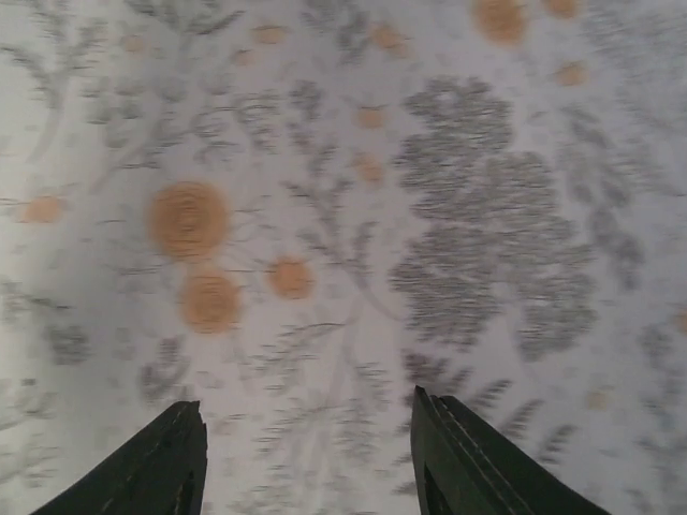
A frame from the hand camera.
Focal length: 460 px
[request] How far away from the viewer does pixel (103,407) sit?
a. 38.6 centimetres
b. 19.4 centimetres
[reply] b. 19.4 centimetres
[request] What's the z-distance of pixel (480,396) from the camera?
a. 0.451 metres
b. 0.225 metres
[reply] b. 0.225 metres
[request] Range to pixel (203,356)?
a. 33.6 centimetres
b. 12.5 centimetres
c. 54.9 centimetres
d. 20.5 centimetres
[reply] d. 20.5 centimetres
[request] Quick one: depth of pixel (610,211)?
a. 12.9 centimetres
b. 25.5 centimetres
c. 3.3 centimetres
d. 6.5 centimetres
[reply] b. 25.5 centimetres
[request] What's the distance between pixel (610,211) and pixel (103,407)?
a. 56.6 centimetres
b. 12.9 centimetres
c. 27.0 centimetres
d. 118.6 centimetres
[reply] c. 27.0 centimetres
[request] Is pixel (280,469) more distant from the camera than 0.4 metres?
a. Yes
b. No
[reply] b. No
